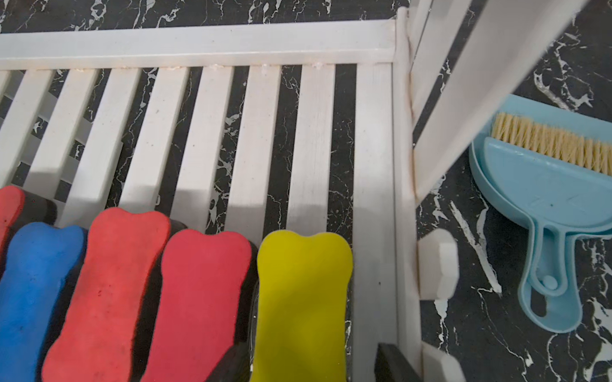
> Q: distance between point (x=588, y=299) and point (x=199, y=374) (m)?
approximately 0.294 m
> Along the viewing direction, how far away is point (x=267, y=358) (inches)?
approximately 4.2 in
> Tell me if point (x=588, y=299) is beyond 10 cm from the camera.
yep
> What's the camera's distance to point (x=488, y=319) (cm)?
approximately 23.1 cm
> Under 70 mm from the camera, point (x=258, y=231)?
nope
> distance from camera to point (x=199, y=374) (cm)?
approximately 10.6 cm
